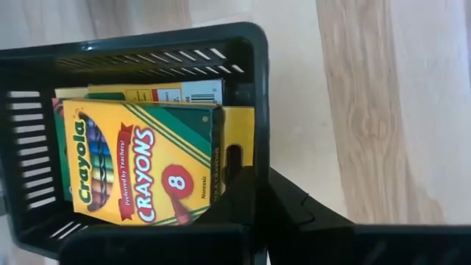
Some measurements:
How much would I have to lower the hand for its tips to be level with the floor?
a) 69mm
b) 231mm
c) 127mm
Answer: a
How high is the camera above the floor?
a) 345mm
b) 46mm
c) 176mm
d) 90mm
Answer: c
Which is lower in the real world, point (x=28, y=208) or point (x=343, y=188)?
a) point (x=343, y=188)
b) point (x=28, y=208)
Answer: a
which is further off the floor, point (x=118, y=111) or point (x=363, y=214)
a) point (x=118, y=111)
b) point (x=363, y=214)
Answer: a
